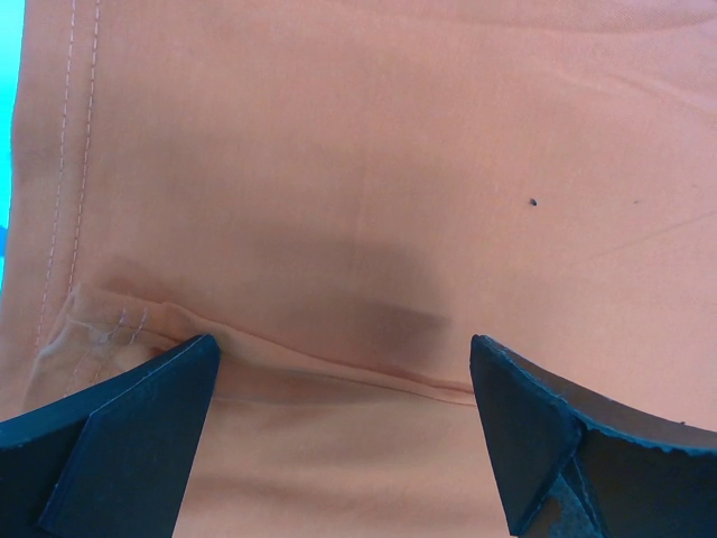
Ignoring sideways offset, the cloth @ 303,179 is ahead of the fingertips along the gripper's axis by 3.6 cm.
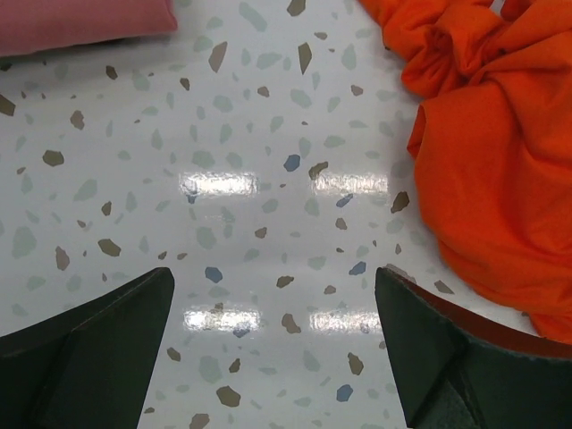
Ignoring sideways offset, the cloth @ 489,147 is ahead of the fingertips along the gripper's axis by 10.8 cm.
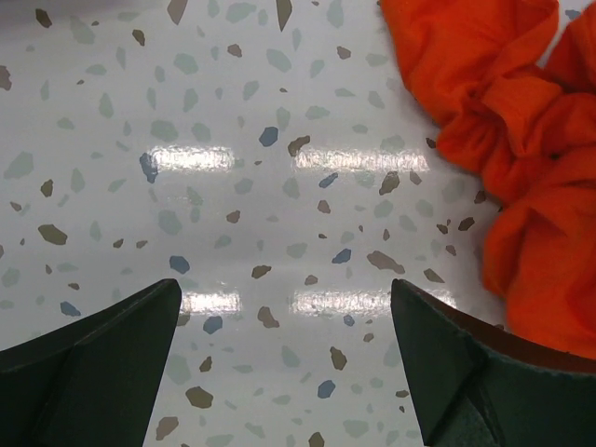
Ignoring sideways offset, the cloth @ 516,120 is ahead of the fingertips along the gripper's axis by 11.0 cm.
